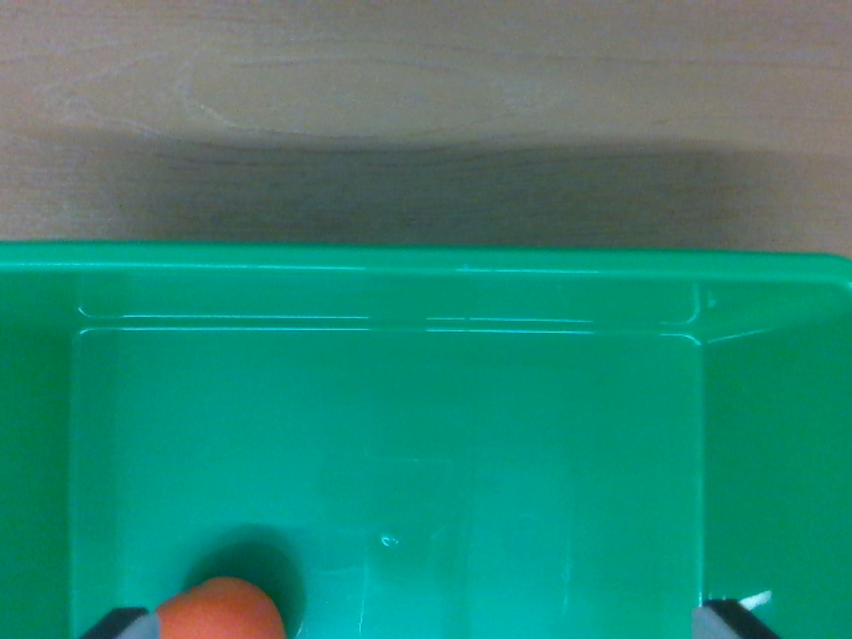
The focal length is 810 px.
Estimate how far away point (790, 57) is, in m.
0.463
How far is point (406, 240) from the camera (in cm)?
45.5
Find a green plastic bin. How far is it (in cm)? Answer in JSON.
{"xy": [466, 445], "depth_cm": 45.1}
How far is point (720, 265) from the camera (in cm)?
32.8
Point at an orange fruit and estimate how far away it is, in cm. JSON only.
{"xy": [256, 618], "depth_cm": 40.2}
